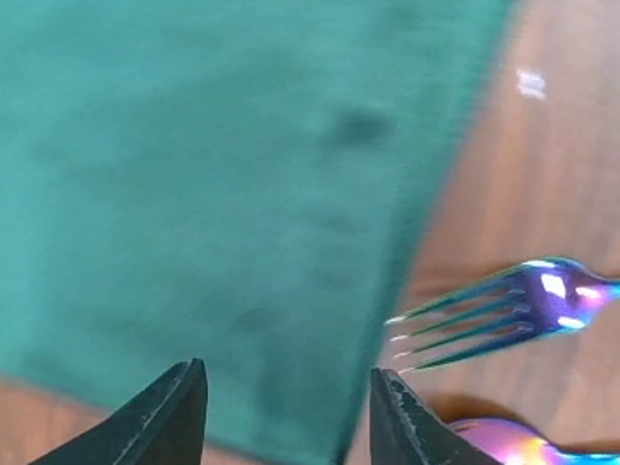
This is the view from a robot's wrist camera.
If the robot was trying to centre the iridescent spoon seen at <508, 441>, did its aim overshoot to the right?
No.
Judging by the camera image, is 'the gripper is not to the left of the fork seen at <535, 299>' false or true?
False.
